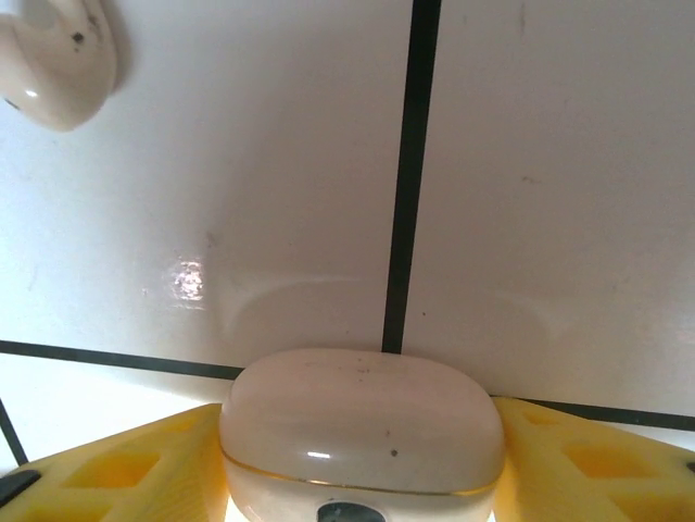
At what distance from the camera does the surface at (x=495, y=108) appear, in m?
approx. 0.065 m
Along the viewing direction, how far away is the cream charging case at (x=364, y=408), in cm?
approx. 7.2 cm
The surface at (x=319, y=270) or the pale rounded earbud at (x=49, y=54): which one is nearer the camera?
the pale rounded earbud at (x=49, y=54)
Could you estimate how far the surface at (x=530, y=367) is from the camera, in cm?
approx. 8.5 cm
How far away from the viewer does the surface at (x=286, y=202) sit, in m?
approx. 0.076 m
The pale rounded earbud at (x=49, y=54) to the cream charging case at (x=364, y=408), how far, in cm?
approx. 7.1 cm
